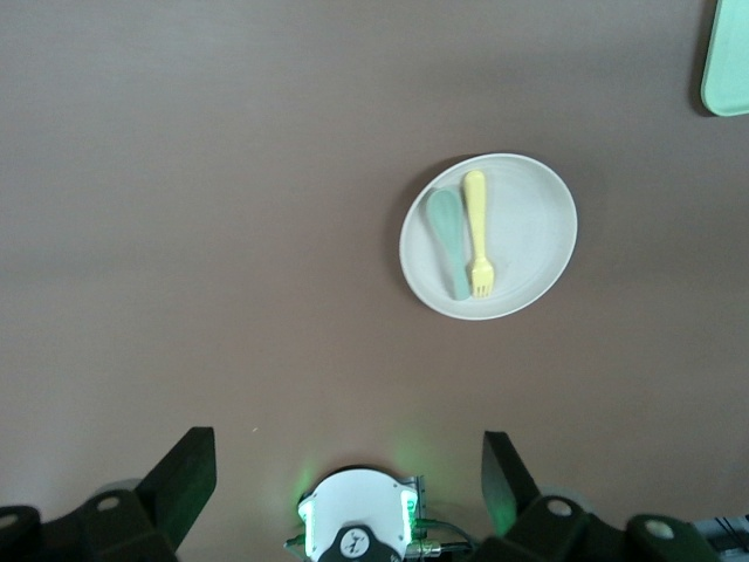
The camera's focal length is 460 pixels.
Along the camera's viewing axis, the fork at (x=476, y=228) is 51 cm out.
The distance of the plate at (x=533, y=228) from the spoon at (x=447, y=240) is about 10 cm.
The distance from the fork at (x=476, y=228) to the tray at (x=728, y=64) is 29 cm.
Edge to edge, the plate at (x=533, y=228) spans 20 cm.
